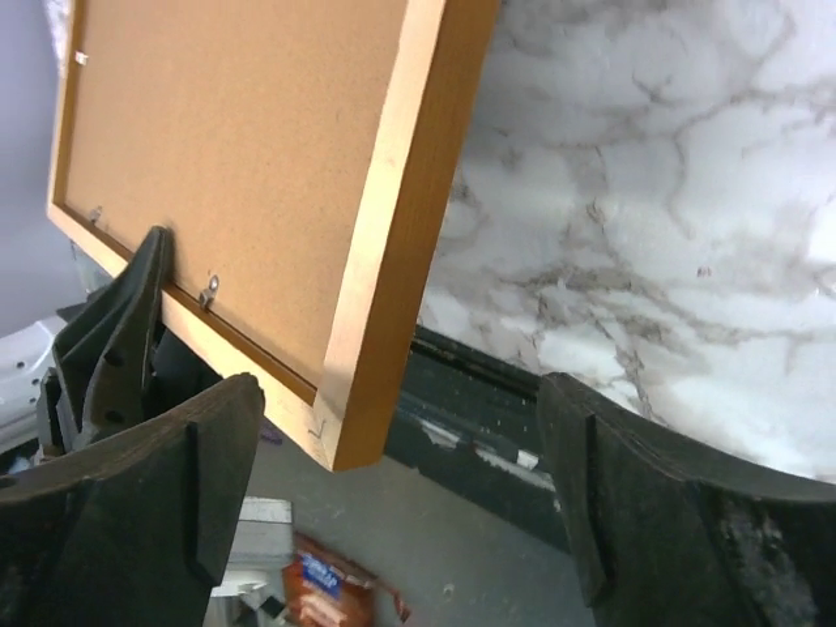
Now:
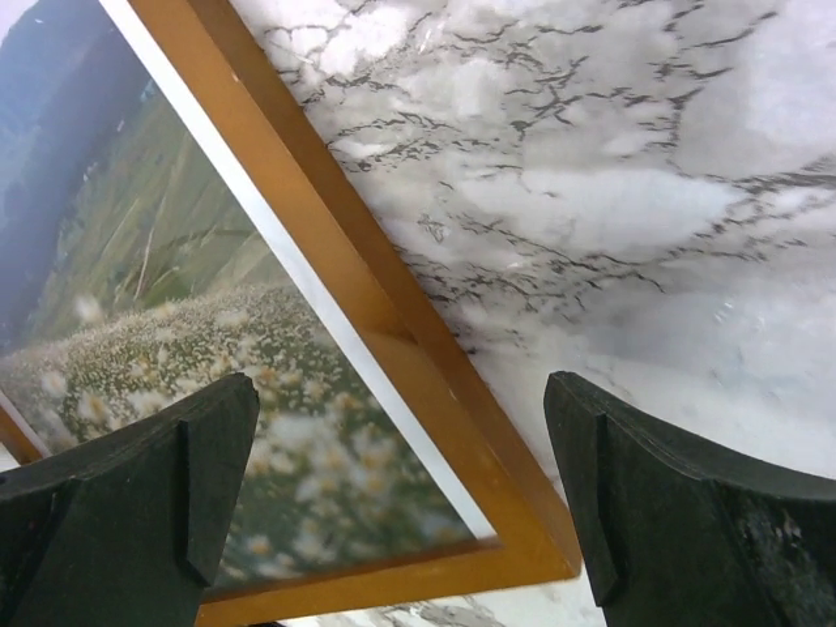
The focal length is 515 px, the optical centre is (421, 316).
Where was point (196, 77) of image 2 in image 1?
out of view
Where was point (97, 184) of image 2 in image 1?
out of view
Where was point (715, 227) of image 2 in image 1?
out of view
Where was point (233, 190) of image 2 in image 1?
out of view
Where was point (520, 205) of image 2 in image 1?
out of view
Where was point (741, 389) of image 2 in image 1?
out of view
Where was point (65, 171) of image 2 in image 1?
out of view
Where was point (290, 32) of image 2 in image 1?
out of view
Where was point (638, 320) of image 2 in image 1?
out of view
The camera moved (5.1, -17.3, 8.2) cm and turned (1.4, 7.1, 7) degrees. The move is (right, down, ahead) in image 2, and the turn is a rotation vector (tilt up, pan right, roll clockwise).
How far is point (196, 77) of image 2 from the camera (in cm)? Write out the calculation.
In image 1: out of view, so can't triangulate
Estimated depth ≈ 16.4 cm
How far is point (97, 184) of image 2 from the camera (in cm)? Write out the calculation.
In image 1: out of view, so can't triangulate
Estimated depth ≈ 22.0 cm
